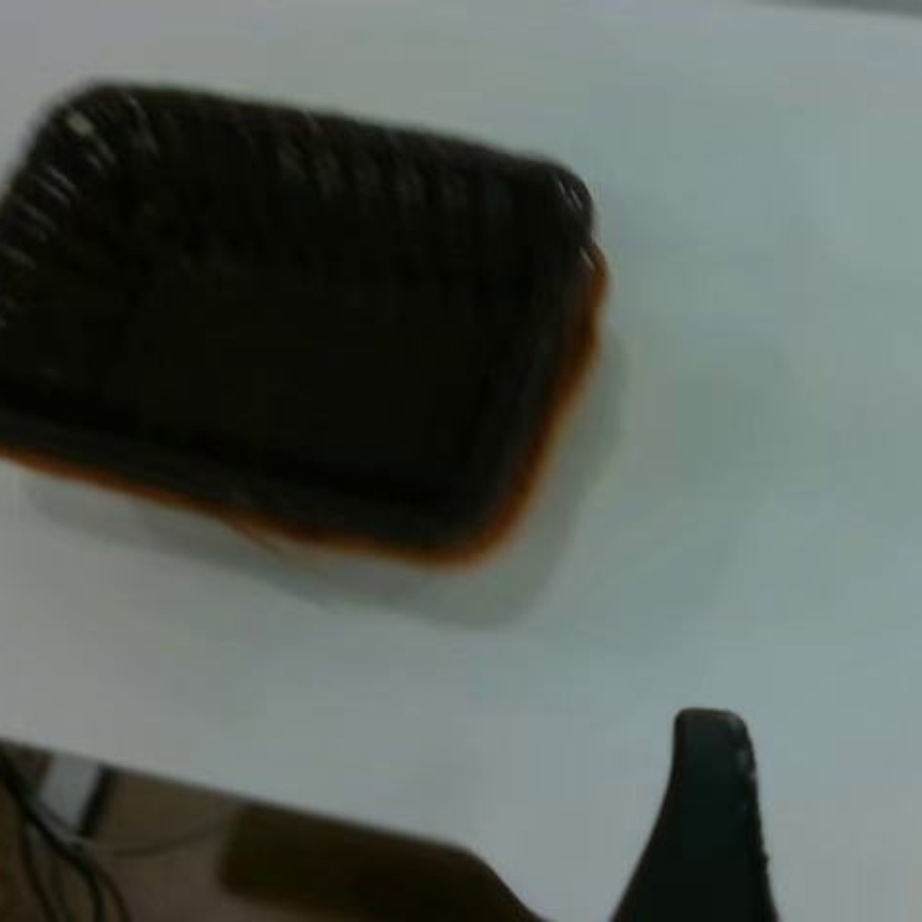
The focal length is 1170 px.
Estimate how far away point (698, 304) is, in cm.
65.1
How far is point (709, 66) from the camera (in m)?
0.715
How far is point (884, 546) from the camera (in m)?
0.588
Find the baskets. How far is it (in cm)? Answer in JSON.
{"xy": [285, 327], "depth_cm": 65.4}
